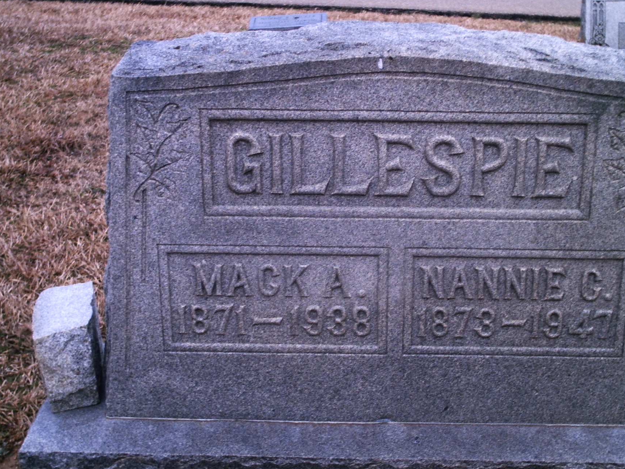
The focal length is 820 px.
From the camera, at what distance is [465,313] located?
2305 millimetres

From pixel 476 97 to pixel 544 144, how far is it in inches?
8.8

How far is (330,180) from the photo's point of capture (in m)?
2.21

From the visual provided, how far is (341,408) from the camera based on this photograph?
238 centimetres

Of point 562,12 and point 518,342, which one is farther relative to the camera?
point 562,12

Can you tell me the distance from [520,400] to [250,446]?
78 cm

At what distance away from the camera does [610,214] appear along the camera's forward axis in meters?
2.19

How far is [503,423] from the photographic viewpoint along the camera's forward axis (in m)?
2.36

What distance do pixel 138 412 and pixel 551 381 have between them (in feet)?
3.92

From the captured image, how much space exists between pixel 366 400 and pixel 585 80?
1.08 m

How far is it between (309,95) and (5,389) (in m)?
1.67

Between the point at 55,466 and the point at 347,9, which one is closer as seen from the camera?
the point at 55,466

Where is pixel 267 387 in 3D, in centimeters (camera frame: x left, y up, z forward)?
(13, -44, 237)

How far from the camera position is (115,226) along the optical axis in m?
2.25

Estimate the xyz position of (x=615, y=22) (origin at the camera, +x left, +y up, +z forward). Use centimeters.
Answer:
(-262, 183, 698)

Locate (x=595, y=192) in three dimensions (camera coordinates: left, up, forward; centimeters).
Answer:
(-76, 11, 218)

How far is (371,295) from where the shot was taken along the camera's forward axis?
231cm

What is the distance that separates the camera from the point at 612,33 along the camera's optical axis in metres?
6.97

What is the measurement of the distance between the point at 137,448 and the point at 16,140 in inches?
127

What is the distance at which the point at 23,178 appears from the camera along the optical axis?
4615 millimetres

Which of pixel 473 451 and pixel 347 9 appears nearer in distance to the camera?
pixel 473 451
